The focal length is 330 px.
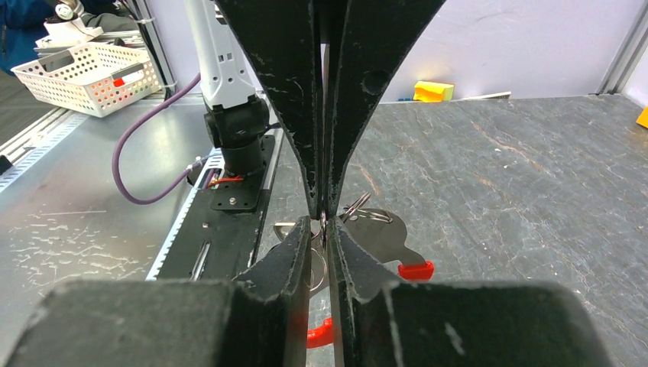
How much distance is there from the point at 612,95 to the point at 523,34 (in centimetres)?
22.5

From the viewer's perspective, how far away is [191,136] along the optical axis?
66.1 centimetres

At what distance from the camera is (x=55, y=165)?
0.611 m

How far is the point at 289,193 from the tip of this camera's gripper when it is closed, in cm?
37.0

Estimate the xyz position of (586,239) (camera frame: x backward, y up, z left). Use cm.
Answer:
(-41.4, -7.0, -33.4)

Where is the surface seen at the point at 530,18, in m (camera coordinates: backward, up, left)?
(-0.670, 0.339, -0.426)

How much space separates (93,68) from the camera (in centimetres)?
92.5

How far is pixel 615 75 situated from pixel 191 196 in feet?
2.985

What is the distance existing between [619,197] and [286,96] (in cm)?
56.8

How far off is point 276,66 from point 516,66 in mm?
817

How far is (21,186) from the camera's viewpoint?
56.8cm

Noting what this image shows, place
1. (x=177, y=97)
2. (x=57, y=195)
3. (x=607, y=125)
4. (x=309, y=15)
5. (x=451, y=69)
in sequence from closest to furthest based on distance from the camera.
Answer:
(x=309, y=15) < (x=177, y=97) < (x=57, y=195) < (x=607, y=125) < (x=451, y=69)

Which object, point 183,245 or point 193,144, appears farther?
point 193,144

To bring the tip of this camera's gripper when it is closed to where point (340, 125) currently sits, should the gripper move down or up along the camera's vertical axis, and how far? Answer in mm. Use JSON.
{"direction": "up", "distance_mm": 36}

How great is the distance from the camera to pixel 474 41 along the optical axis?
70.6 centimetres

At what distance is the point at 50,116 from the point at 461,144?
0.906 metres

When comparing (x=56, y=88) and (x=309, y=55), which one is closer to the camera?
(x=309, y=55)

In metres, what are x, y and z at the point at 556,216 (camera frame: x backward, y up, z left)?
(-0.446, -0.044, -0.319)

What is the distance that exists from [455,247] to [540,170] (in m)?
0.229

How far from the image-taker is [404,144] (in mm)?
594

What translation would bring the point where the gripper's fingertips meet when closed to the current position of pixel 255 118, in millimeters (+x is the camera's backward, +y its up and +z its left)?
(-317, 109, 93)

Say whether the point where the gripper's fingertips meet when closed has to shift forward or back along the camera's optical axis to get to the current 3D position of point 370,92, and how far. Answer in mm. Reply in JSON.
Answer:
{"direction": "back", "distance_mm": 50}

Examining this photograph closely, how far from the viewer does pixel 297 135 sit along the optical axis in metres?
0.113

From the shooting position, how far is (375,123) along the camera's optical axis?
0.658 metres

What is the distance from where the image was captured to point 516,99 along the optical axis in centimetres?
69.3

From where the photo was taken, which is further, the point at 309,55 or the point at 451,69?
the point at 451,69

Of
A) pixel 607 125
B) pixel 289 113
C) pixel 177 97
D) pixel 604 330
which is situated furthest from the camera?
pixel 607 125
